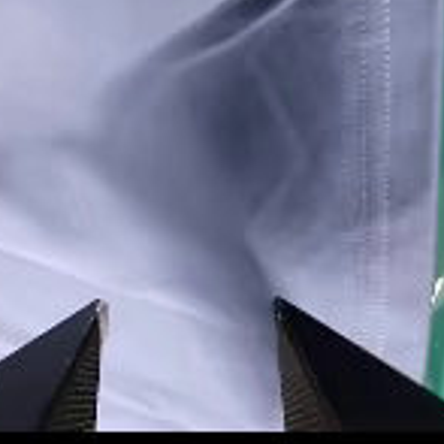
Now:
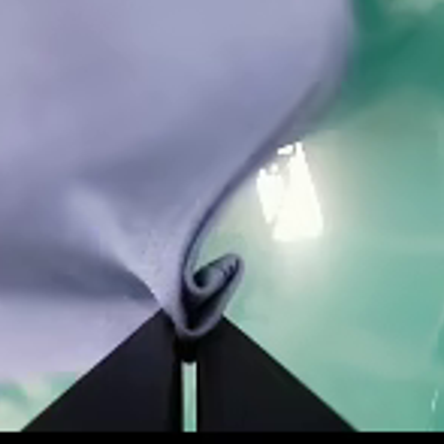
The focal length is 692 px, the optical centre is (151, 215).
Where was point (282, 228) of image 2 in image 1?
out of view
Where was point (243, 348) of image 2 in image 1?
on the gripper
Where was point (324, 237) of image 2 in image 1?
out of view
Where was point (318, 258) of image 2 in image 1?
out of view
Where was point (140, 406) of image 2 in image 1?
on the gripper
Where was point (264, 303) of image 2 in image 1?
out of view
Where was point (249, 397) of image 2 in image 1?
on the gripper
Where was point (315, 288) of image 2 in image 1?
out of view
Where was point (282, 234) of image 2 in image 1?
out of view
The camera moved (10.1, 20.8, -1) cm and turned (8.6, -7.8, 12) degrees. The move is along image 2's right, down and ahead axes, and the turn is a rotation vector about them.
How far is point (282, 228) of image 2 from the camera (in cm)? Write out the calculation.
Match in image 1: out of view, so can't triangulate
Depth by eye ≈ 30.2 cm
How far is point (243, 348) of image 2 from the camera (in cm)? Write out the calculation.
Match in image 1: it moves with the camera, so can't triangulate
Depth by eye ≈ 13.8 cm
